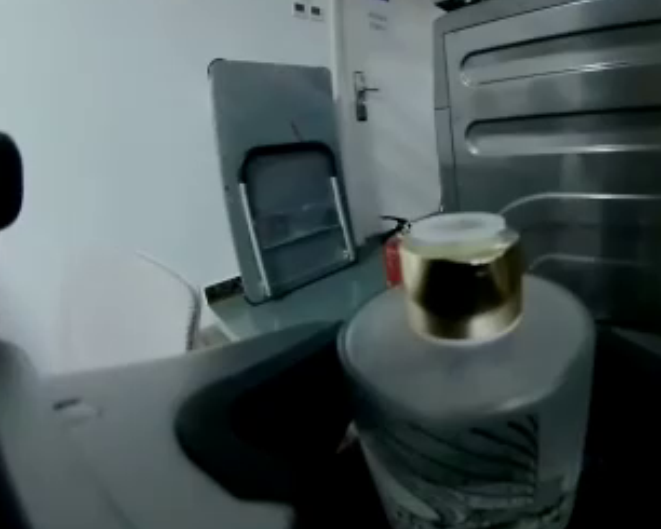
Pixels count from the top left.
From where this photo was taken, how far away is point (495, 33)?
0.29 meters
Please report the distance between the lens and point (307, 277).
1.79 meters
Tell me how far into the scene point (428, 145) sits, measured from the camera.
2.39 meters
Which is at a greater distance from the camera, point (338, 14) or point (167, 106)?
point (338, 14)
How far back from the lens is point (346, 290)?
1.69 meters
